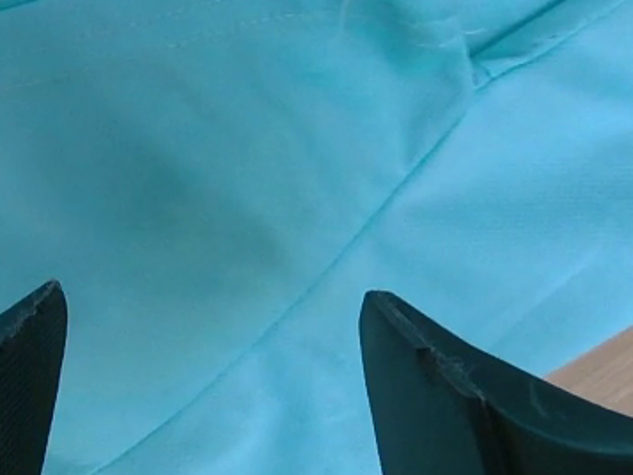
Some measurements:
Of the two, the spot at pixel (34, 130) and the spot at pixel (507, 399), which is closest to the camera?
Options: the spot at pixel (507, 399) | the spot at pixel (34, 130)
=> the spot at pixel (507, 399)
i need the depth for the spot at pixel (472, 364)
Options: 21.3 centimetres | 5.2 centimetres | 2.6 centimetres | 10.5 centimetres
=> 10.5 centimetres
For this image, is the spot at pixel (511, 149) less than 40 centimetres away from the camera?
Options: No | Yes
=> Yes
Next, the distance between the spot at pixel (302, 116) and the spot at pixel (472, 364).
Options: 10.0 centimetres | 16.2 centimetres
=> 10.0 centimetres
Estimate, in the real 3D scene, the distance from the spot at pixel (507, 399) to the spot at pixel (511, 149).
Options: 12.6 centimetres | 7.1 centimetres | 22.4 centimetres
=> 12.6 centimetres
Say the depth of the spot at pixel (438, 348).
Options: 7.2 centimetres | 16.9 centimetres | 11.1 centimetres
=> 11.1 centimetres
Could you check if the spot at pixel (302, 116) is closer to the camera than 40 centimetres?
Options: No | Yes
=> Yes
